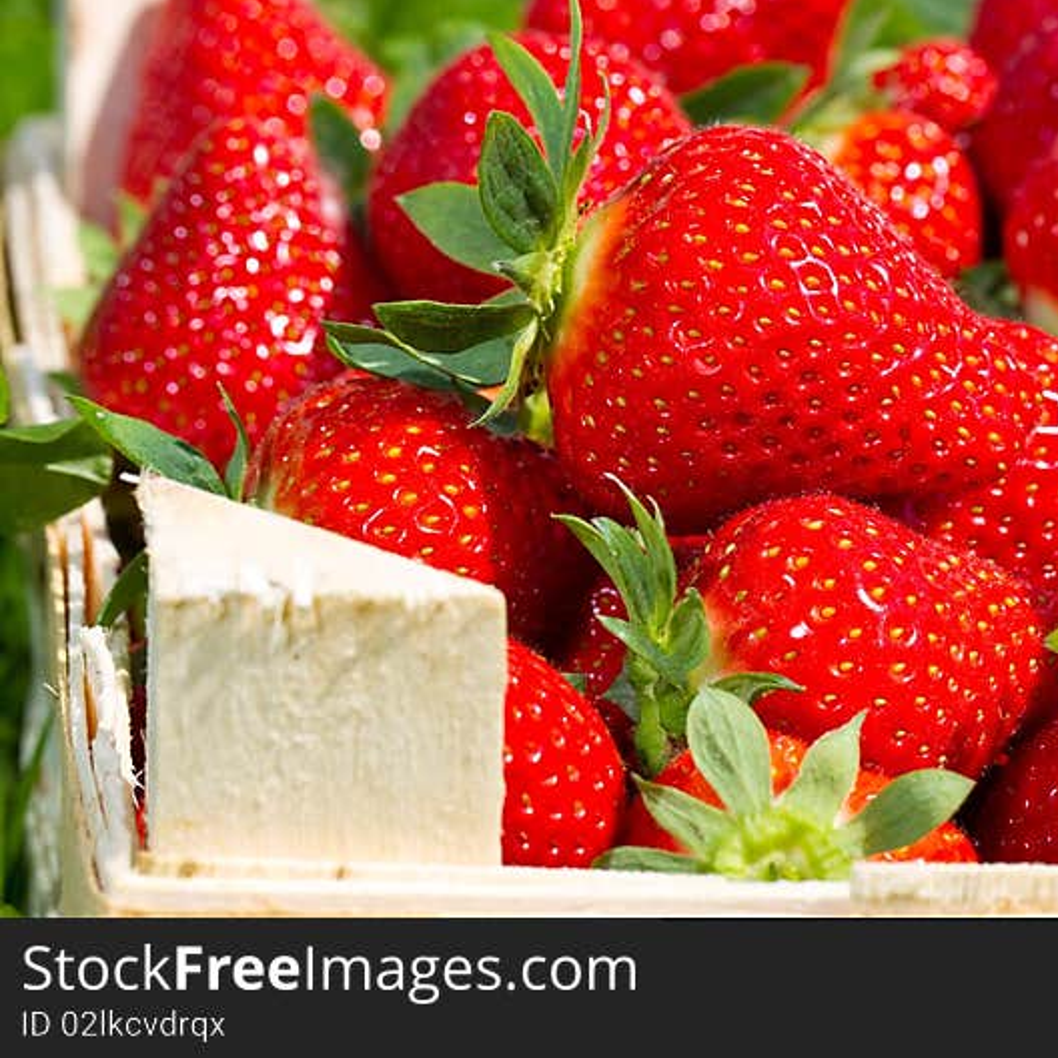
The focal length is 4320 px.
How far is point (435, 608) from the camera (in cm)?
39.4
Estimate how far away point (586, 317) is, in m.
0.437
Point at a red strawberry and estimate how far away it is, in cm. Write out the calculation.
Pixel: (770, 343)
Opposite edges: (558, 299), (1038, 411)
Size in the image = sqrt((1038 - 558)**2 + (411 - 299)**2) = 493 px
Physical size ~ 5.0 cm
Distance from the camera = focal length * physical size / size in the image = 4320 * 5.0 / 493 = 43.8 cm
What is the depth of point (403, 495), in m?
0.436
